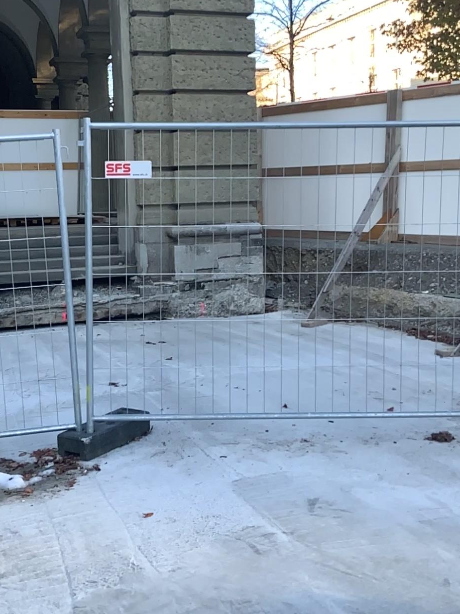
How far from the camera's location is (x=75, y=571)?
3340mm

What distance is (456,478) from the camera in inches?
170

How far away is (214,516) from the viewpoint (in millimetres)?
3852

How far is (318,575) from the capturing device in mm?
3231

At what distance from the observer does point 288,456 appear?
469 cm

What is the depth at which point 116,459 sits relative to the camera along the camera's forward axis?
472 centimetres

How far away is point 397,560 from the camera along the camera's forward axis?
11.0 feet

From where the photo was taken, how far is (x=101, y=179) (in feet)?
15.5

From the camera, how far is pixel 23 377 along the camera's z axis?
4.91 meters
